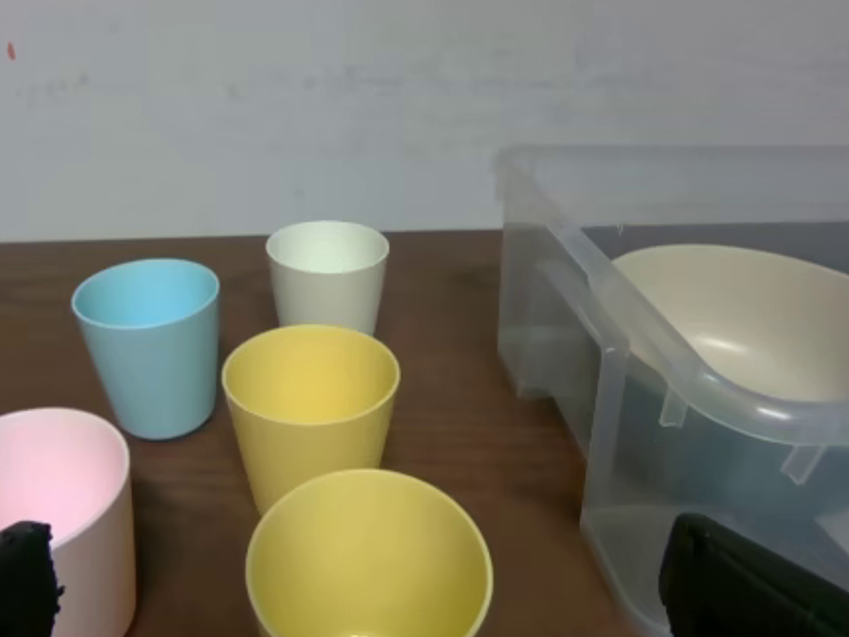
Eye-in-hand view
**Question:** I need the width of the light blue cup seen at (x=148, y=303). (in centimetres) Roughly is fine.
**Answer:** 7

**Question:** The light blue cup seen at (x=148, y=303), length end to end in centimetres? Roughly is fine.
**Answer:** 10

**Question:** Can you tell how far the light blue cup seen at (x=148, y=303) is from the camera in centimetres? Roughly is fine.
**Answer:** 36

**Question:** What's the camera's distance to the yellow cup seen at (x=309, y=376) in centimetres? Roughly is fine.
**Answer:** 32

